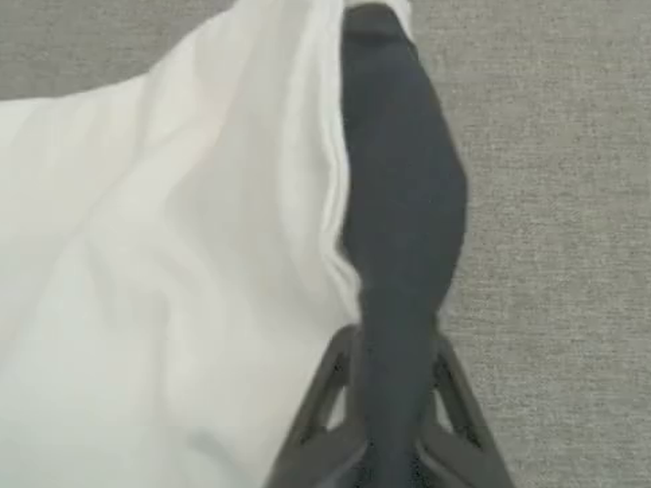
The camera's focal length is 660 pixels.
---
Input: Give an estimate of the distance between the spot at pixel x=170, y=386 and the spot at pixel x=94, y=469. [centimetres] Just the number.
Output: 2.6
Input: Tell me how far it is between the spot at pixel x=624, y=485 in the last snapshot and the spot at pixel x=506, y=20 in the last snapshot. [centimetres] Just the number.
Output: 15.6
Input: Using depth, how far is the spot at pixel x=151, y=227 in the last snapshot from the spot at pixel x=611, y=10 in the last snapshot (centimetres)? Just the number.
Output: 17.3
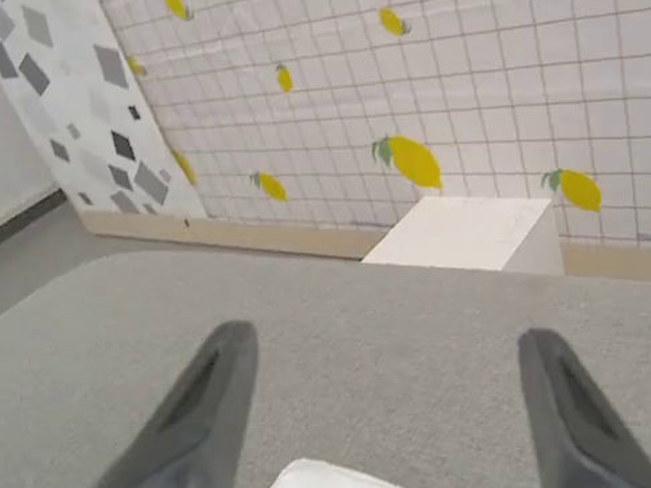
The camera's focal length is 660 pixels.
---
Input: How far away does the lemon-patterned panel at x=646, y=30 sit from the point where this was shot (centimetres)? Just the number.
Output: 70.7
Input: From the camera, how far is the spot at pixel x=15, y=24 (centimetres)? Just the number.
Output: 141.0
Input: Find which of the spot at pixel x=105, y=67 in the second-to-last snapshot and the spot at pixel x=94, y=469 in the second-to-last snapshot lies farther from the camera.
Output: spot at pixel x=105, y=67 in the second-to-last snapshot
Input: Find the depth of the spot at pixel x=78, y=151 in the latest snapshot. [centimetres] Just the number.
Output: 154.6
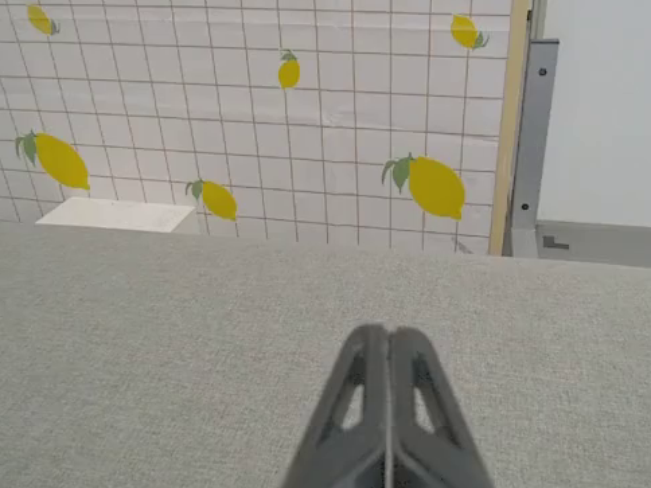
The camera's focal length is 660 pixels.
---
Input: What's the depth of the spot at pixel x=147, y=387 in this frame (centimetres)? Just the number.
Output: 32.4
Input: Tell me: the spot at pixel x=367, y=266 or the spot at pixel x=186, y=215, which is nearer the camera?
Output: spot at pixel x=367, y=266
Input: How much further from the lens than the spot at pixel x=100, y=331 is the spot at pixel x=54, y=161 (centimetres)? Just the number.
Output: 67.1
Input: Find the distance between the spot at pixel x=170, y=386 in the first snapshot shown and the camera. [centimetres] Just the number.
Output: 16.0
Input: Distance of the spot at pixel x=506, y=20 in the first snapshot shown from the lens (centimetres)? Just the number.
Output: 23.1
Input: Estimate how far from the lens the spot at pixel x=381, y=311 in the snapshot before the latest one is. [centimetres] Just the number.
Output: 41.6
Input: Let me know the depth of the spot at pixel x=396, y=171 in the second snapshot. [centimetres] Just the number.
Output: 103.7
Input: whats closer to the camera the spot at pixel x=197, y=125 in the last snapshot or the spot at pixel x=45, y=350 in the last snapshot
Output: spot at pixel x=45, y=350 in the last snapshot
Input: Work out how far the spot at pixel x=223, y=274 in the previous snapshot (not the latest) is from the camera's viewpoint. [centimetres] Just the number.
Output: 54.3
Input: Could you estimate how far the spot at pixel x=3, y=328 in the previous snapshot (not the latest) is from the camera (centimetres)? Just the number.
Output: 60.9
